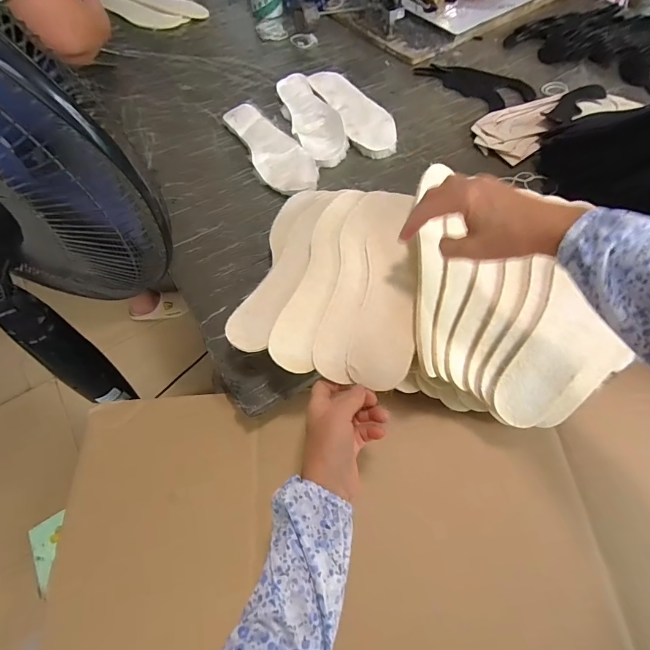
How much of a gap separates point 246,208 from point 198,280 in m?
0.161

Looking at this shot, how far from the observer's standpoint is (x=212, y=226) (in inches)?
23.59

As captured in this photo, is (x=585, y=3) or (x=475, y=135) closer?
(x=475, y=135)

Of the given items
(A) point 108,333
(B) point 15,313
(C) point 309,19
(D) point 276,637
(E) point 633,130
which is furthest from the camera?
(A) point 108,333

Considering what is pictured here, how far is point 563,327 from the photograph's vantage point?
0.430 m

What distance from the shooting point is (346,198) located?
20.35 inches

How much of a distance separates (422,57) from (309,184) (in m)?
0.466

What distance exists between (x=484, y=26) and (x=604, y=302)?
88.1cm

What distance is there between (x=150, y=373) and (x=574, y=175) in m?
1.341

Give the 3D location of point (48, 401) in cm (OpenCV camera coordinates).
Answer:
(-102.2, 28.4, 141.4)

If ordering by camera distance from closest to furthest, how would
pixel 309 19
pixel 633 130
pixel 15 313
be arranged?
1. pixel 15 313
2. pixel 633 130
3. pixel 309 19

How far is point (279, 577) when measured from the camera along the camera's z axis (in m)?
0.267

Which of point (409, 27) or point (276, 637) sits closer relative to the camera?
point (276, 637)

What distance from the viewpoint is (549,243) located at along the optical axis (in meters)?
0.301

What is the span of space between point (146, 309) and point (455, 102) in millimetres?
1129

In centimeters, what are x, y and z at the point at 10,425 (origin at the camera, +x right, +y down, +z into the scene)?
(-109.5, 34.9, 133.4)

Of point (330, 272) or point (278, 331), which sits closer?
point (278, 331)

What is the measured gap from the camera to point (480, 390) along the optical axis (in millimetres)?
414

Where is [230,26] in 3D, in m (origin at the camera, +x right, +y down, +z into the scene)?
(-0.232, -0.736, 0.942)

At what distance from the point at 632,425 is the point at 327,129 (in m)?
0.643

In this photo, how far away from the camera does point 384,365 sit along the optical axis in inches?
15.31

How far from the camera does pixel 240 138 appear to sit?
701mm

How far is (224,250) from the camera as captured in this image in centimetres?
57.1
